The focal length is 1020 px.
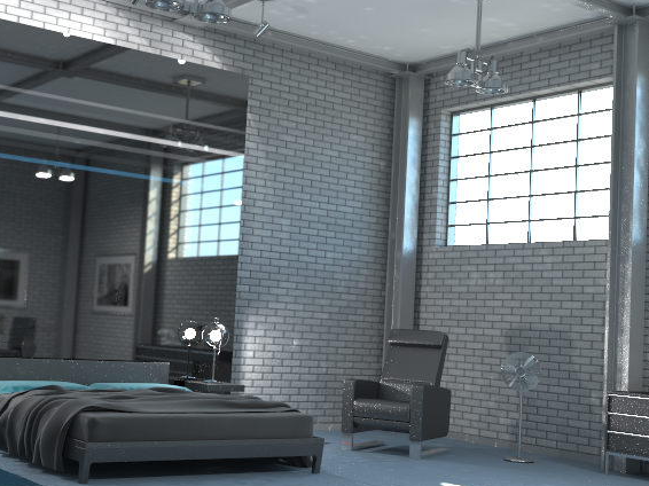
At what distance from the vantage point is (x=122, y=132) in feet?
29.8

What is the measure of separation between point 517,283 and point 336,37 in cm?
305

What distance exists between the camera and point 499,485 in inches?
294

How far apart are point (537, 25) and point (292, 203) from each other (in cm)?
293

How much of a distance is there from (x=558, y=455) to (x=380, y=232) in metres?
3.09

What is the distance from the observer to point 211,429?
6.88 meters

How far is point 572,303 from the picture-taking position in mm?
9582

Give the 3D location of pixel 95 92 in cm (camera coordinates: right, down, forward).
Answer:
(-204, -134, 894)

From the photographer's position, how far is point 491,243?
10690 mm

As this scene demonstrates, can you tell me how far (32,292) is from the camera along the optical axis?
335 inches

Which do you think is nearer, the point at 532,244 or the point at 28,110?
the point at 28,110

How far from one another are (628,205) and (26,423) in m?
5.35

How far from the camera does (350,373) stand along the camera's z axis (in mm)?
10886

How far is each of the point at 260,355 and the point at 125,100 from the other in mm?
2883

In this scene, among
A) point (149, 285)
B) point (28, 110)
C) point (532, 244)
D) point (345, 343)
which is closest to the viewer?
point (28, 110)

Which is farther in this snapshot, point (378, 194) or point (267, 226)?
point (378, 194)

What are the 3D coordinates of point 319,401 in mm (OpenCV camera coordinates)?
(-56, 1654, 10606)

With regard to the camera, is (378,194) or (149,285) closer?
(149,285)

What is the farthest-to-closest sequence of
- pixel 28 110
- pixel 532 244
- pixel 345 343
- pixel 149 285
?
pixel 345 343 → pixel 532 244 → pixel 149 285 → pixel 28 110

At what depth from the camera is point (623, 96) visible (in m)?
9.12

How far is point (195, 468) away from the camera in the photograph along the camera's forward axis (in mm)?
7272

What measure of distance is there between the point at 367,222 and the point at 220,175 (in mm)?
2041

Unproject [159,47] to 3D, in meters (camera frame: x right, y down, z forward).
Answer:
(-1.56, -1.85, 9.54)
